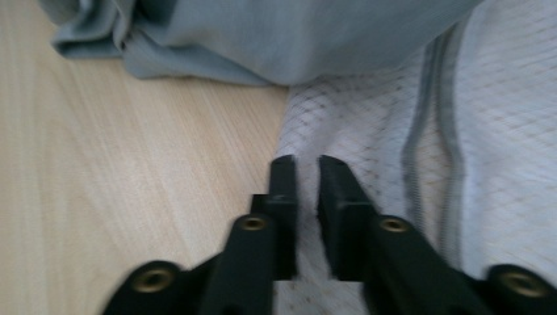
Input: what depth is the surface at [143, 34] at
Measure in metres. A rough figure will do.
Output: ~0.14 meters
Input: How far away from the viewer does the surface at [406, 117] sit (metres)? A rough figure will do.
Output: ~0.11 meters
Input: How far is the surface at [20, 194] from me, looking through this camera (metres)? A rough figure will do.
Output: ~0.13 meters
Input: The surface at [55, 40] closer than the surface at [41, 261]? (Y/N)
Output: N
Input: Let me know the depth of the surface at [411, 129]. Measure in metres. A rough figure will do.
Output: ~0.11 meters
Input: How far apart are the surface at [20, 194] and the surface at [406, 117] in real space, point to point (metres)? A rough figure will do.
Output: ~0.17 meters
